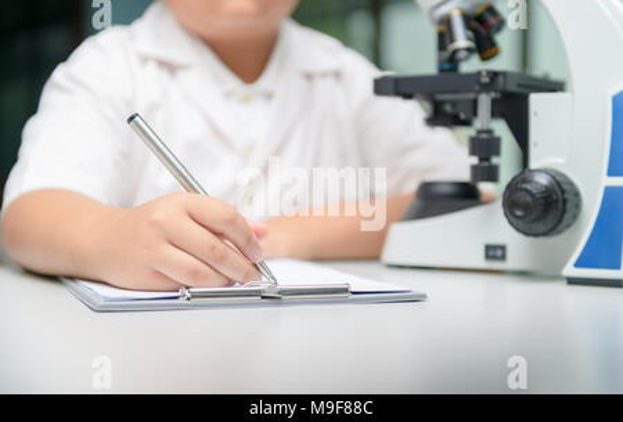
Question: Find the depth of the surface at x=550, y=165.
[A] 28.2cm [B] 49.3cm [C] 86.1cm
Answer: C

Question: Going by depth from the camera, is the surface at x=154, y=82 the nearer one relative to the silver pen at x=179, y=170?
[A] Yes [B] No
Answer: B

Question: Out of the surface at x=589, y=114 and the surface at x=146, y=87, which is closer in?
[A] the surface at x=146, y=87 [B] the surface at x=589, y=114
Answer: B

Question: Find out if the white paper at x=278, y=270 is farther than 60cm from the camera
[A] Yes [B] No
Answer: A

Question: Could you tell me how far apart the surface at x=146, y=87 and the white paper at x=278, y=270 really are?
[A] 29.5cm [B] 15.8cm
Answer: A

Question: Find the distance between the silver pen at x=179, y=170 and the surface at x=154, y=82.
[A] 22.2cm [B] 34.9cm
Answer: B

